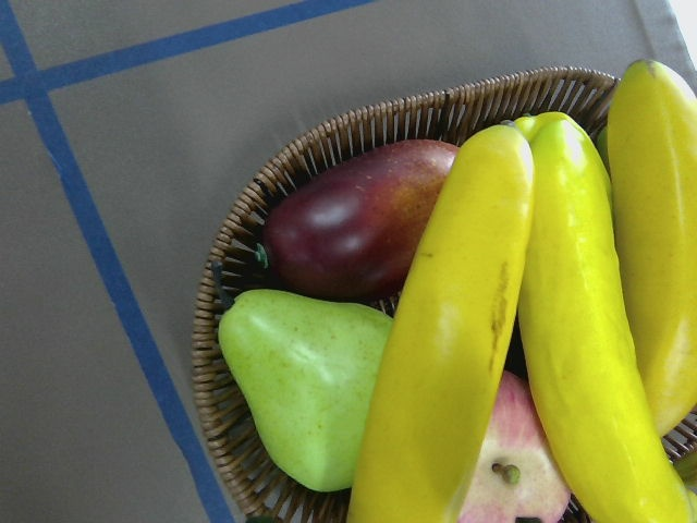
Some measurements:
please estimate depth for point (107, 318)
In centimetres, please. Use a full sentence.
=> Seen from the camera, point (107, 318) lies at a depth of 23.4 centimetres.
Straight-line distance, the apple at (513, 474) to the pear at (305, 392), in centimetres? Use a full sentence.
=> In the real scene, the apple at (513, 474) and the pear at (305, 392) are separated by 9.0 centimetres, point to point.
Camera distance of the pear at (305, 392), in centimetres? Tell me briefly.
=> The scene depth at the pear at (305, 392) is 18.7 centimetres.
how far between the dark red fruit at (349, 218) and point (412, 353)
In centimetres, please. Use a full sentence.
=> The segment joining the dark red fruit at (349, 218) and point (412, 353) has a length of 6.4 centimetres.
The dark red fruit at (349, 218) is how far from the camera, in centimetres? Use a full sentence.
=> Measured from the camera, the dark red fruit at (349, 218) is 20.3 centimetres away.
In this image, which is closer: point (412, 353) or the apple at (513, 474)? Use a full sentence.
=> Checking point (412, 353) against the apple at (513, 474), the one with less depth is point (412, 353).
